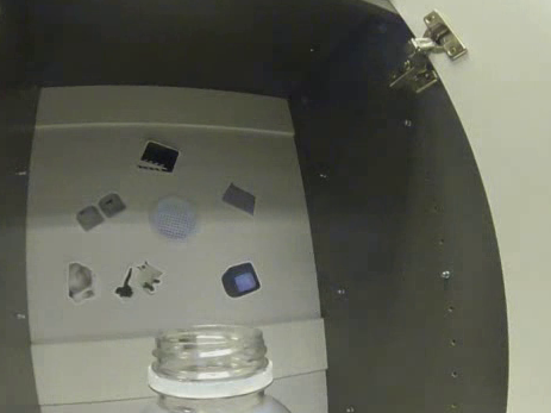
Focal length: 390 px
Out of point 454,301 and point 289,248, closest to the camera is point 454,301.
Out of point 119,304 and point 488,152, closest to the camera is point 488,152.
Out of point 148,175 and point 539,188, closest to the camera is point 539,188.
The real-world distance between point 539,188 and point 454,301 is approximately 5 inches.
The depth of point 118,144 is 18 inches.
